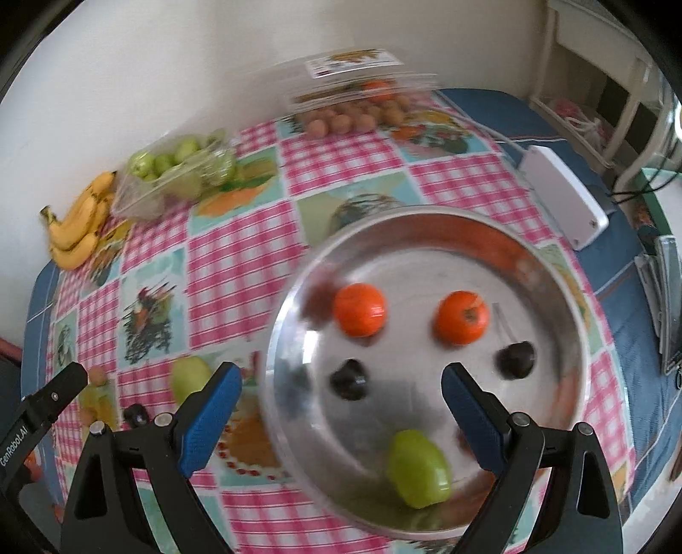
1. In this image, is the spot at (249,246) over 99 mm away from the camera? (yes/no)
yes
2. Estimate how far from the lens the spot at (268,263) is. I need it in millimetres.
Its depth is about 223 mm.
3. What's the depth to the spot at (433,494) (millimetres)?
Roughly 111 mm.
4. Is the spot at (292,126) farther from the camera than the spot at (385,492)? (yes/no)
yes
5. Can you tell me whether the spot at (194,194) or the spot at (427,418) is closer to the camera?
Looks like the spot at (427,418).
